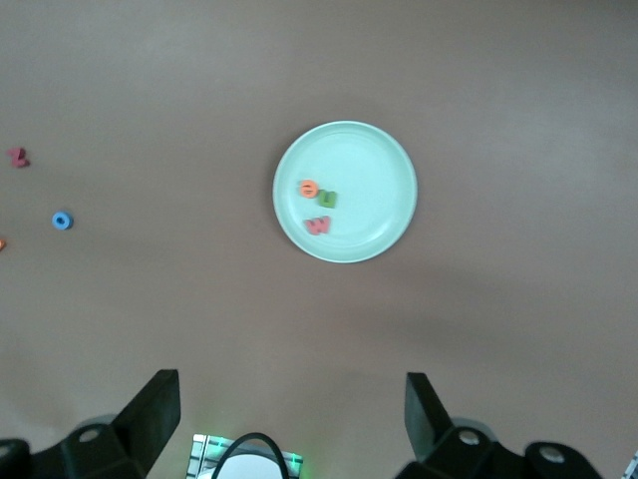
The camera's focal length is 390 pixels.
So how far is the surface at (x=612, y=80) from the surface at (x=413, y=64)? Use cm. Around 27.7 cm.
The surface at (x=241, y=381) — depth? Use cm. Depth: 64.4 cm.
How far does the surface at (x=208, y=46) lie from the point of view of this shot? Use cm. 51.3 cm.
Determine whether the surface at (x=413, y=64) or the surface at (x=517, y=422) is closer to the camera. Pretty sure it's the surface at (x=413, y=64).
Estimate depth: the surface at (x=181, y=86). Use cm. The surface at (x=181, y=86) sits about 52.5 cm away.
